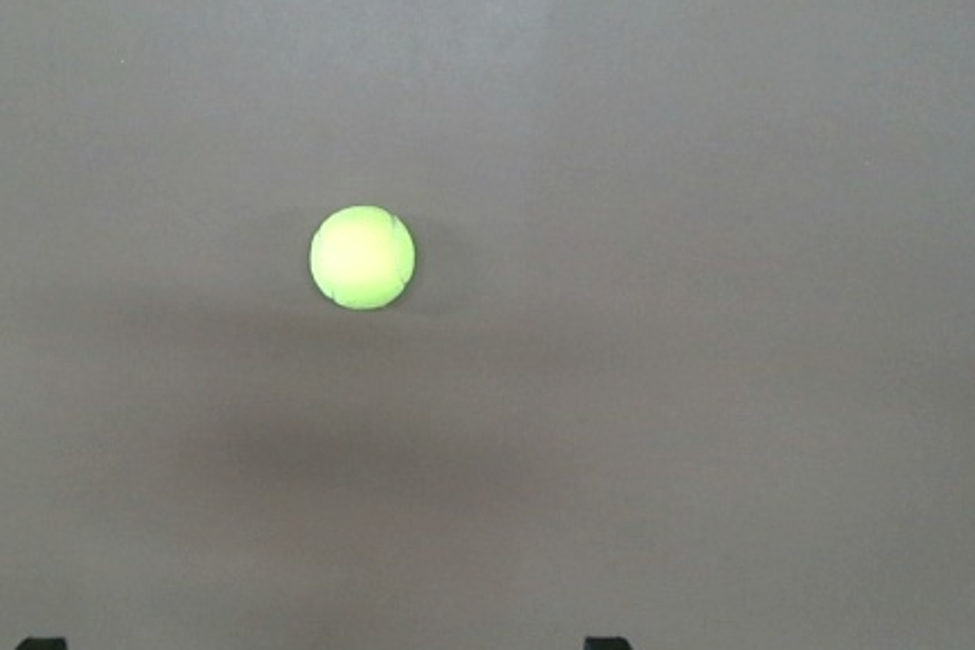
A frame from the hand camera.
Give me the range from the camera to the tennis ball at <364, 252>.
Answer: 51.9 centimetres, roughly.
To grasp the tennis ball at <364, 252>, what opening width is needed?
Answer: I'd say 6.3 centimetres.
